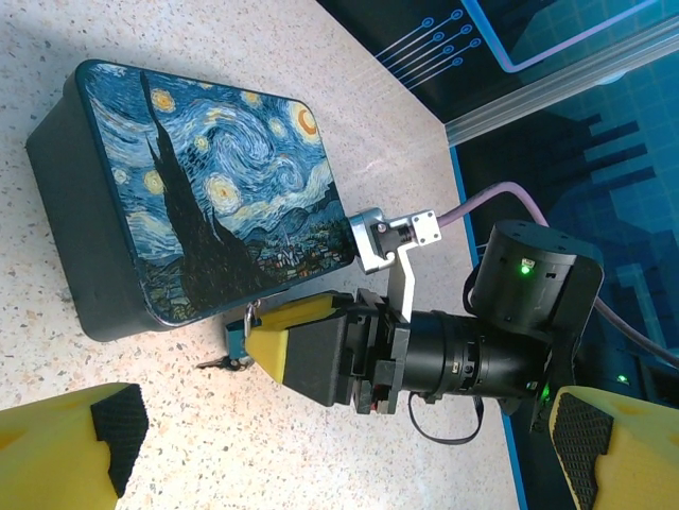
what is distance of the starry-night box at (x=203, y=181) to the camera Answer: 21.8 centimetres.
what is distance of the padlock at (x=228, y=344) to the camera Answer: 28.7 centimetres.
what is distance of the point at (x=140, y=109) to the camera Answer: 19.8 centimetres.
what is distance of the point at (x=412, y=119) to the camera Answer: 70.0 centimetres.
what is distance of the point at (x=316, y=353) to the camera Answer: 25.3 centimetres.
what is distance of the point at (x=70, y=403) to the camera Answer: 7.9 centimetres.
